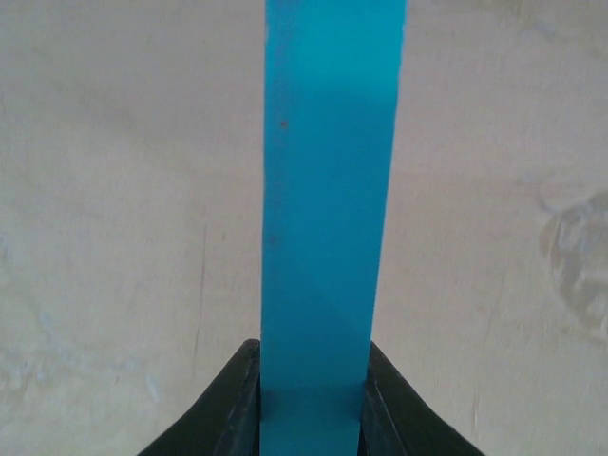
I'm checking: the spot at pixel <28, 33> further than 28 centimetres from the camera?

No.

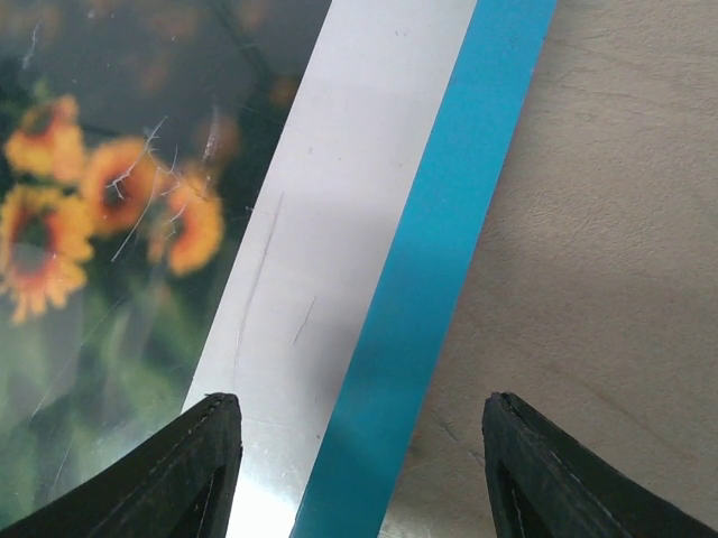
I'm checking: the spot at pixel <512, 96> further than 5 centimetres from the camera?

Yes.

